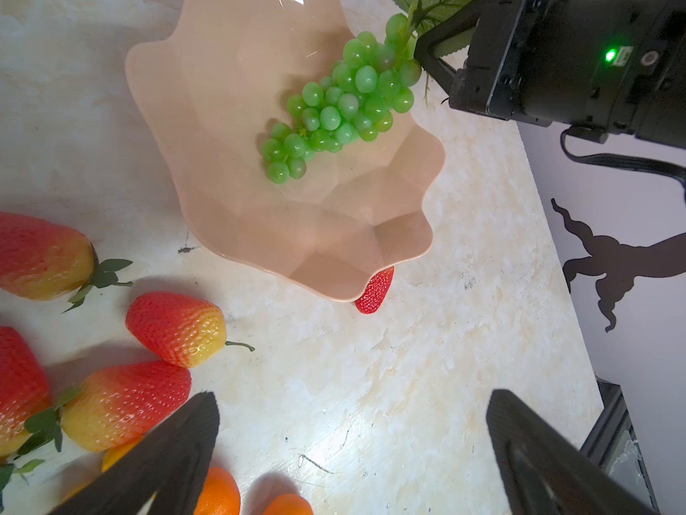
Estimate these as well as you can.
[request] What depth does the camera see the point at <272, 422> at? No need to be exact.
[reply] That's 23 cm.
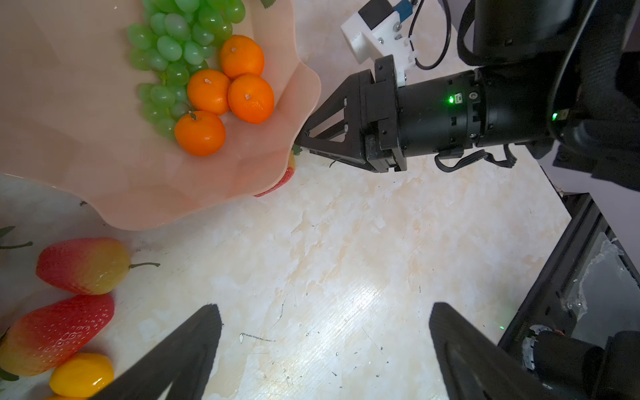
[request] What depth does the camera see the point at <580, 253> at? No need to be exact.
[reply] That's 39 cm.
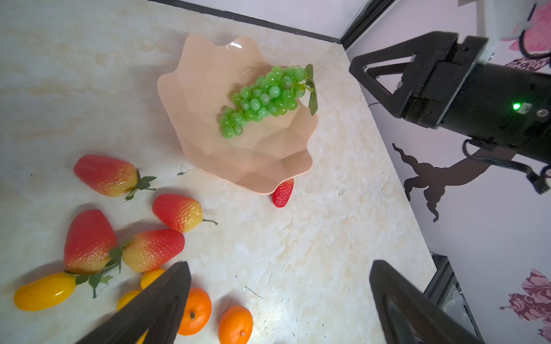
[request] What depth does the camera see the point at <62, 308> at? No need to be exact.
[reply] That's 18 cm.
